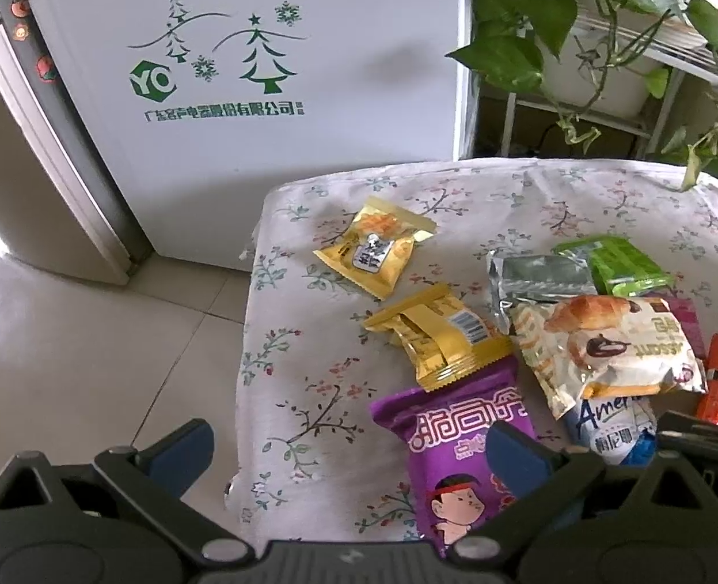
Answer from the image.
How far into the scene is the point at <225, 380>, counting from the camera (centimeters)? Its depth is about 60.3 centimeters.
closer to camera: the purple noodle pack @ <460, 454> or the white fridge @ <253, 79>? It looks like the purple noodle pack is nearer.
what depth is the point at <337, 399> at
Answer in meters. The depth is 0.262 meters.
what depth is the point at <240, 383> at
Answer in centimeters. It's about 28.3 centimeters away.
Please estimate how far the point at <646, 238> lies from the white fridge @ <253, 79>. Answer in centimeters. Straight line: 40.8 centimeters.
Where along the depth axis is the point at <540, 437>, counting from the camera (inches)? About 9.2 inches.
